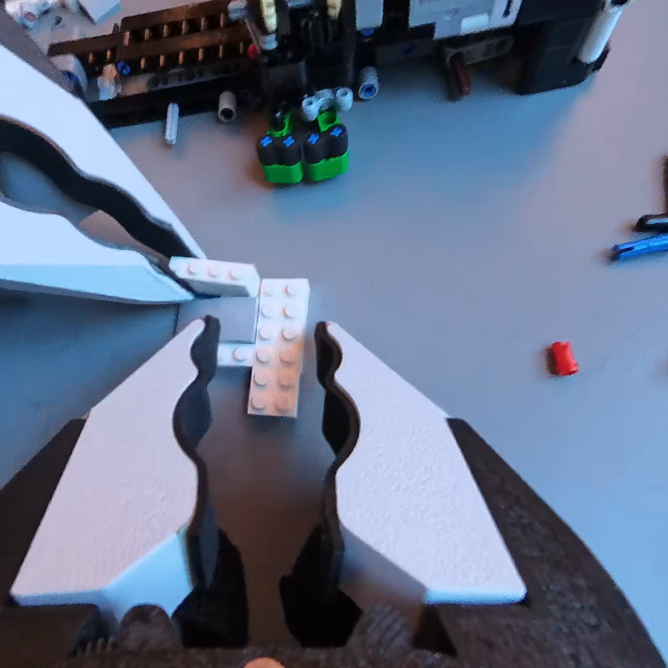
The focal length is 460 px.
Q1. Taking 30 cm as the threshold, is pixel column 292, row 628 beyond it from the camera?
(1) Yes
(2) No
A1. 2

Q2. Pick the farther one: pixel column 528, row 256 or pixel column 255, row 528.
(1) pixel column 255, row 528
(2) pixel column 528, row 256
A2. 2

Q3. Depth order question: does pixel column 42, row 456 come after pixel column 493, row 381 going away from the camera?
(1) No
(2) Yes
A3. 1

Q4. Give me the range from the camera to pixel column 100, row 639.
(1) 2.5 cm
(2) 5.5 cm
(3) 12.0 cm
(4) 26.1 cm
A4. 2

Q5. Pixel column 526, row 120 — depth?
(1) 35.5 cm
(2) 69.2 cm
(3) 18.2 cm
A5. 3

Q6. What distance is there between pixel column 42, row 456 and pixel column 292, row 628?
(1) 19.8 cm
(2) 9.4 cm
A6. 2

